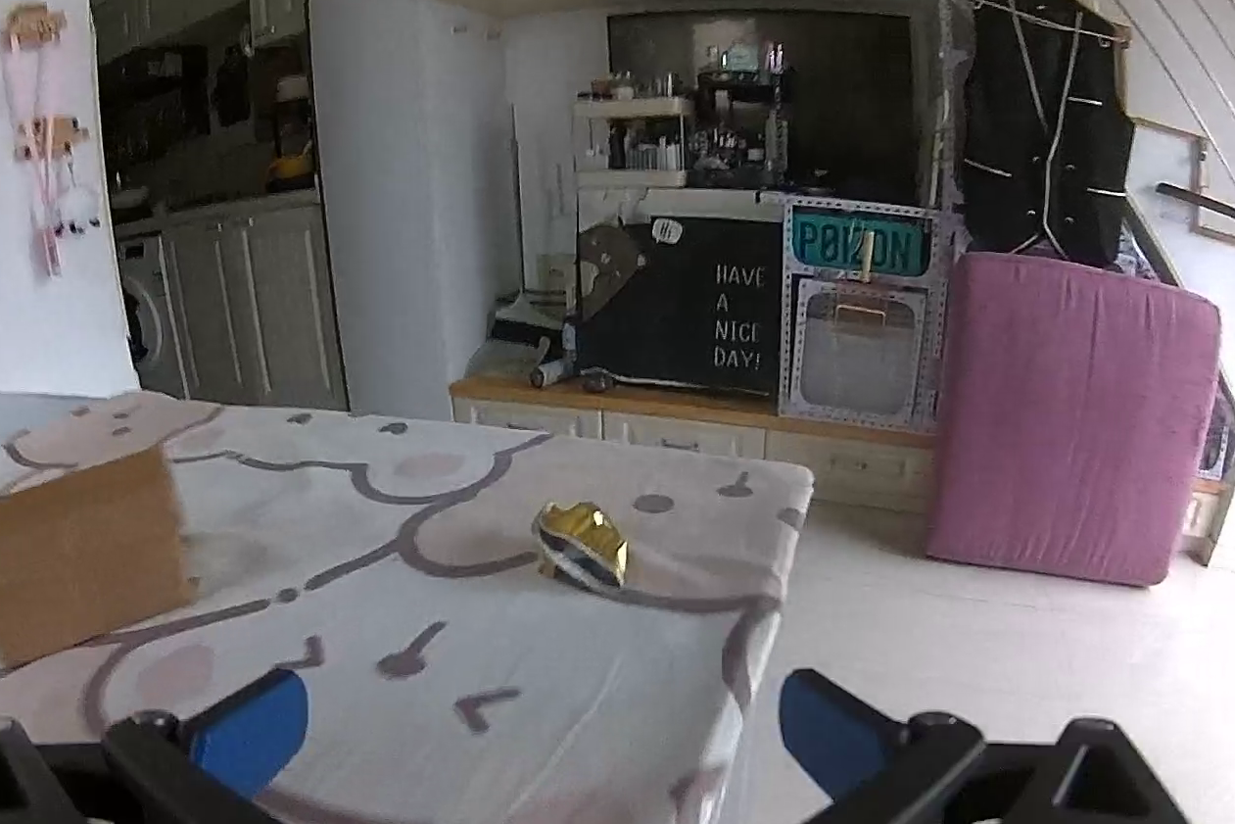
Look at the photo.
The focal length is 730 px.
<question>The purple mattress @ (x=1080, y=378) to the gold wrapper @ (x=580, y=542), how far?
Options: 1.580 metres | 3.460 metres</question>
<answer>1.580 metres</answer>
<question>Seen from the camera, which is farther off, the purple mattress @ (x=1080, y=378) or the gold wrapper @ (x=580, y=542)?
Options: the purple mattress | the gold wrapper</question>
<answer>the purple mattress</answer>
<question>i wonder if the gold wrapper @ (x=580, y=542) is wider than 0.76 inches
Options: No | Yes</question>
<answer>Yes</answer>
